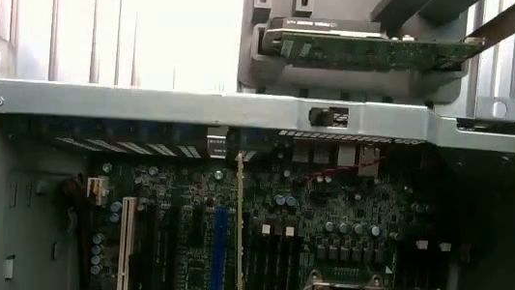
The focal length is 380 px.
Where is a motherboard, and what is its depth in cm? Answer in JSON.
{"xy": [326, 214], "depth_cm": 34.4}
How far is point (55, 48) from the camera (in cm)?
35.6
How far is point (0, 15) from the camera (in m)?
0.353
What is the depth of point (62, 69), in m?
0.357
